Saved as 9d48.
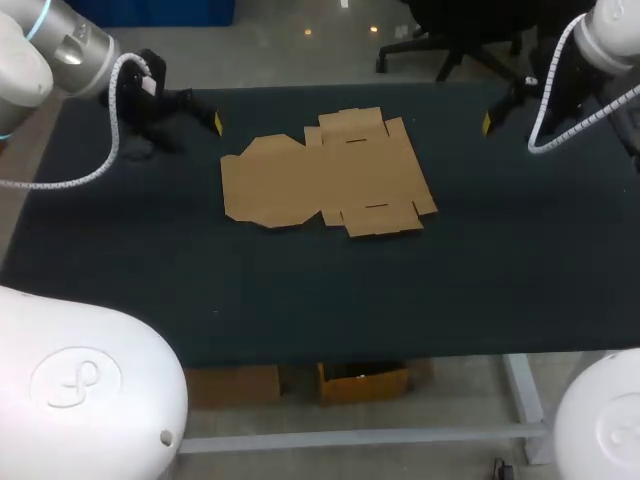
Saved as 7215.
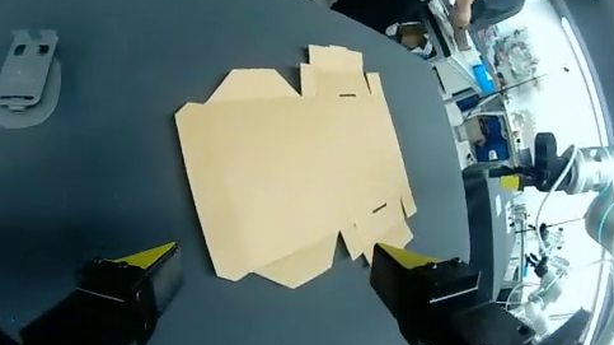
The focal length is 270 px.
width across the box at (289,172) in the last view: 275 millimeters
